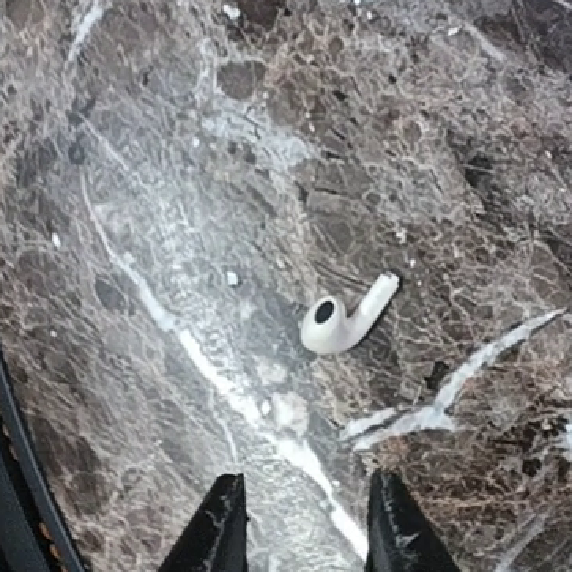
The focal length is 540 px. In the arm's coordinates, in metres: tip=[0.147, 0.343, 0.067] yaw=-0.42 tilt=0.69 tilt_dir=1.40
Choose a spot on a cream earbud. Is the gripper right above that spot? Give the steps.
Cream earbud: at (331, 331)
Going straight down, the gripper lands at: (347, 444)
Offset right in the picture ≈ -0.004 m
Offset up in the picture ≈ 0.033 m
Picture right, in the arm's axes = (cos(yaw), sin(yaw)) = (cos(-0.42), sin(-0.42)) = (0.913, -0.408)
Picture up, in the arm's axes = (-sin(yaw), cos(yaw)) = (0.408, 0.913)
Move = offset right × picture right + offset up × picture up = -0.004 × (0.913, -0.408) + 0.033 × (0.408, 0.913) = (0.010, 0.032) m
Target = tip + move = (0.147, 0.343) + (0.010, 0.032) = (0.157, 0.375) m
Distance to move = √(0.010² + 0.032²) = 0.034 m
Lined up (within 0.02 m)? 0.034 ≥ 0.02, so no
